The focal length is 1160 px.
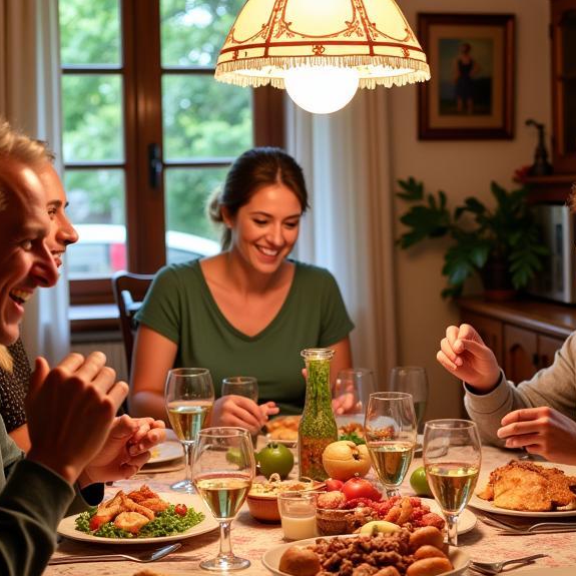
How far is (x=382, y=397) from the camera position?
1885mm

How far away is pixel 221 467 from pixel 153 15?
377 centimetres

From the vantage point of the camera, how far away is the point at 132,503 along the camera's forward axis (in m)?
1.94

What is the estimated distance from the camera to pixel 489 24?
5.05 metres

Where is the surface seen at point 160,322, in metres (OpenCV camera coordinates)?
(-0.34, 0.09, 3.17)

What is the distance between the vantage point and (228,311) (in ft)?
10.6

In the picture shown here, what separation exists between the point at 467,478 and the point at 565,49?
3273mm

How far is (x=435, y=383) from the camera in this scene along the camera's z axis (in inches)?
201

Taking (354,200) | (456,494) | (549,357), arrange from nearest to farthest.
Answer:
(456,494) → (549,357) → (354,200)

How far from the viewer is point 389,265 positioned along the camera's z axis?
16.0 feet

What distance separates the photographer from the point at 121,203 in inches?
200

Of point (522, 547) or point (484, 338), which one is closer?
point (522, 547)

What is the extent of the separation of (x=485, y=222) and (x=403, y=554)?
3352mm

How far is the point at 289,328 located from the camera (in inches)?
127

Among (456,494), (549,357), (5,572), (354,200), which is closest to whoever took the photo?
(5,572)

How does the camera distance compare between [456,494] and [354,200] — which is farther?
[354,200]

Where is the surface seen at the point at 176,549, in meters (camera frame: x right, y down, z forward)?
(-0.17, 0.41, 1.84)

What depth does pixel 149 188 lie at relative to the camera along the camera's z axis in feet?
16.7

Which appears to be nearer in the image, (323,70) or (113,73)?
(323,70)

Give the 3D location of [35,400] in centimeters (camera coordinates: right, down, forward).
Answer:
(-31, 14, 145)

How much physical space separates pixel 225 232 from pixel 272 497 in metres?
1.61

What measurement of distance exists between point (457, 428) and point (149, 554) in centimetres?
54

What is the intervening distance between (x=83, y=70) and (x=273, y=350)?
7.51 feet
